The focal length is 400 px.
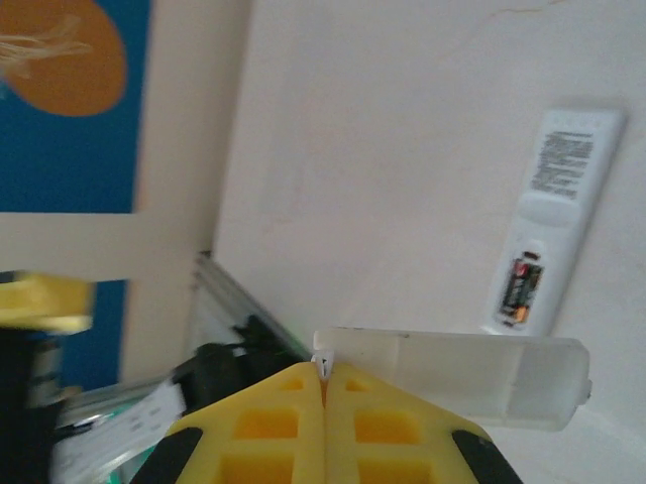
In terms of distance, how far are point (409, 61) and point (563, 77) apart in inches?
5.87

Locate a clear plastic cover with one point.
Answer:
(454,368)

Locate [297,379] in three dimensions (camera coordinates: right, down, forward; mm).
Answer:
(-5, 28, 81)

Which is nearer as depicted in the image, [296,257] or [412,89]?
[412,89]

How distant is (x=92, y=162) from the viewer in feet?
1.944

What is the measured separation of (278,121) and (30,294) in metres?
0.422

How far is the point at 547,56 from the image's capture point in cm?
29.8

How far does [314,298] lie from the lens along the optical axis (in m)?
0.514

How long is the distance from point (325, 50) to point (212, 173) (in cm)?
33.6

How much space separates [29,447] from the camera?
0.223 metres

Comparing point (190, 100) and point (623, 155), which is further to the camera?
point (190, 100)

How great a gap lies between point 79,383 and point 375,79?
0.716 m

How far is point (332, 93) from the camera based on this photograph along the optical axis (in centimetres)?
47.7

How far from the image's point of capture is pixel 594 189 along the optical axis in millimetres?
269

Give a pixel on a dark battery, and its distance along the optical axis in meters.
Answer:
(520, 287), 0.301 meters

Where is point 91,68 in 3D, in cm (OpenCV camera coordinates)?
(-32.0, -24.3, 54.8)

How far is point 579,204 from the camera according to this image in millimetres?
271

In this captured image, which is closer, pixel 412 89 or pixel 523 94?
pixel 523 94

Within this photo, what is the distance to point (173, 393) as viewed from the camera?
0.466 m
